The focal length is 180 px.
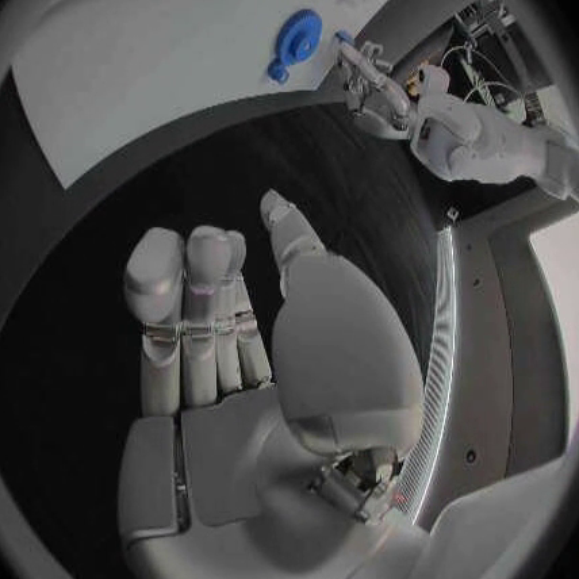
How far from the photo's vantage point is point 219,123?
20.1 centimetres

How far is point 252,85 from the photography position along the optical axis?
172 millimetres

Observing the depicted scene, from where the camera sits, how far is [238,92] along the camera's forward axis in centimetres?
16.8

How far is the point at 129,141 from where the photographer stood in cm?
10.5

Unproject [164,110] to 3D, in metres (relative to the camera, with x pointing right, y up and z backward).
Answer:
(-0.115, 0.136, -0.113)

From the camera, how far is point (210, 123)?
18.5 centimetres

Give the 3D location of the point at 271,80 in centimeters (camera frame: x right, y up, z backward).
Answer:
(-2.0, 22.9, -18.5)

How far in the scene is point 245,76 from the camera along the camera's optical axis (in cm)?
15.1

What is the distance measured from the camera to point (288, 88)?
22.9 centimetres

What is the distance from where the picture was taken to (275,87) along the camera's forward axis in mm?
204

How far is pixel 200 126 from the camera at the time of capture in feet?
0.578

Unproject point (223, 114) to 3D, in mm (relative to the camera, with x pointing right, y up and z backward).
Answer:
(-83, 186, -187)
